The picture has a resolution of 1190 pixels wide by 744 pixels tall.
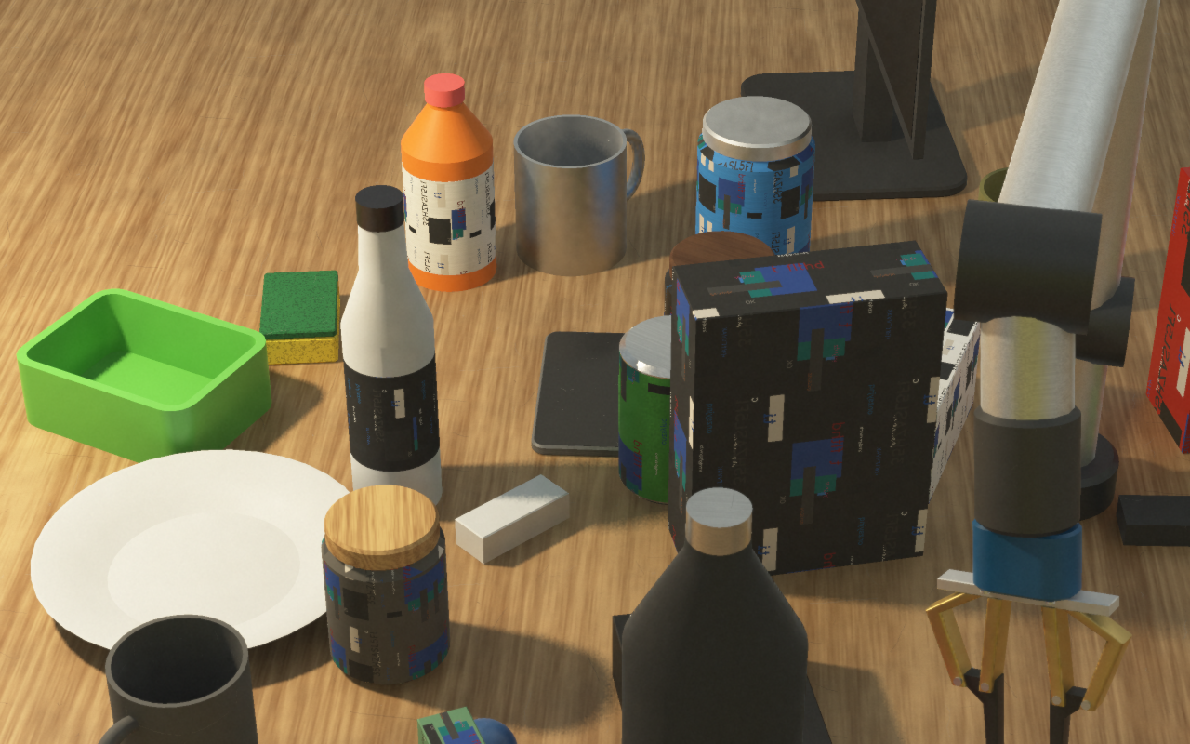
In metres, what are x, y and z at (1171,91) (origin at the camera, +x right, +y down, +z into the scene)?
(0.514, -0.250, 2.082)

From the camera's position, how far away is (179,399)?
167.8 cm

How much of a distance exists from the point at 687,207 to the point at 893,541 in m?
0.480

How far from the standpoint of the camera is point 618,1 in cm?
224.4

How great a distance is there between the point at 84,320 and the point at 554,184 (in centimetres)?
36.6

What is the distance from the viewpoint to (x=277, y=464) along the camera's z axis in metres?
1.582

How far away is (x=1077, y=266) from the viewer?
3.562ft

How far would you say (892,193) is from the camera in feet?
6.292

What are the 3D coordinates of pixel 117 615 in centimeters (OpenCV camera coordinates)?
(-30.1, 15.3, 147.2)

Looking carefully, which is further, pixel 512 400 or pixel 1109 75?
pixel 512 400

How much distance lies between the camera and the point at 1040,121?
45.84 inches

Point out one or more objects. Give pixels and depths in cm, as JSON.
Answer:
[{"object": "box", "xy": [810, 399], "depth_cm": 143.9}, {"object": "bottle", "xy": [449, 192], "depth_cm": 175.6}]

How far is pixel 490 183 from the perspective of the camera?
1.777 m

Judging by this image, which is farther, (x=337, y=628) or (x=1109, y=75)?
(x=337, y=628)

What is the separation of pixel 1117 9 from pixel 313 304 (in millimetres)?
716

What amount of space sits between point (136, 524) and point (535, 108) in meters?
0.659

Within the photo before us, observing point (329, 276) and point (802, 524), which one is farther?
point (329, 276)

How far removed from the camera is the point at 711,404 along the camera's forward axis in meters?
1.427
